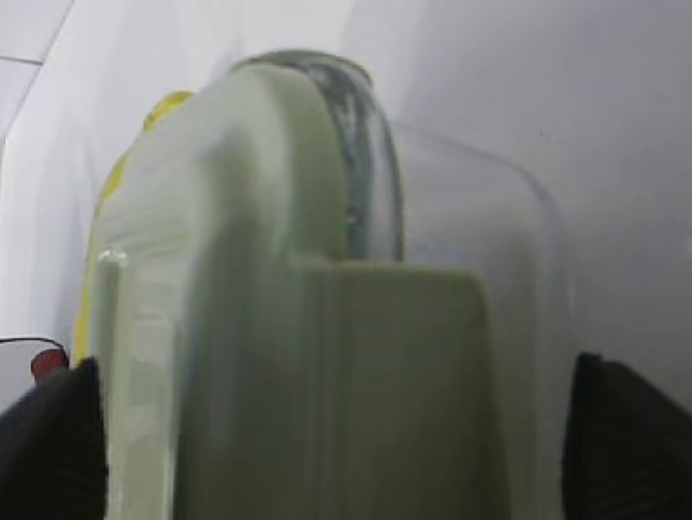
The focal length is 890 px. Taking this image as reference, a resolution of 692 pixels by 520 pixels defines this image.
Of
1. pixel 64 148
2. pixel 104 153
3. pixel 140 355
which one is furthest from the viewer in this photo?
pixel 64 148

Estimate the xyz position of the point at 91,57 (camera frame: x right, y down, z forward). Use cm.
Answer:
(-15.4, -12.3, 53.6)

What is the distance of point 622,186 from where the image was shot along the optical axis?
0.440ft

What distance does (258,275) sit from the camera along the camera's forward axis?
4.09 inches

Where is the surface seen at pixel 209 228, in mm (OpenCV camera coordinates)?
(-17, -4, 110)

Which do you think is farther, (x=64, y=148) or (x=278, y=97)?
(x=64, y=148)

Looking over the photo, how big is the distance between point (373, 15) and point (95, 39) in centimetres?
36.9

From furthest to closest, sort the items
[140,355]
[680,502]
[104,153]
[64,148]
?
[64,148] > [104,153] > [140,355] > [680,502]

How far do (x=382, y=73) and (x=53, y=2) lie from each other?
0.483 metres

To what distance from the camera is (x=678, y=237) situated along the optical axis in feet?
0.405

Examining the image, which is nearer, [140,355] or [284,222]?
[284,222]

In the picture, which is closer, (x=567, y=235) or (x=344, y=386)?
(x=344, y=386)

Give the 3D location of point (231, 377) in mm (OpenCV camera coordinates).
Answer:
(-13, 14, 105)

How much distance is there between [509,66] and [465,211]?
28 millimetres

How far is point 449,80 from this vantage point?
0.178m

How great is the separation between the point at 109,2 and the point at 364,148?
0.441 metres

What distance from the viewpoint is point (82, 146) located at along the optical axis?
545 mm

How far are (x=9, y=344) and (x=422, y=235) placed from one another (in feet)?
1.285

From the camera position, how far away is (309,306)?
98mm

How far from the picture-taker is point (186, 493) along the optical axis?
0.109 m

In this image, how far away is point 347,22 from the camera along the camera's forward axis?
22.2cm

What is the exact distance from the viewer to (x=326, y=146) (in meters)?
0.103

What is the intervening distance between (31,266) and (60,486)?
630 mm
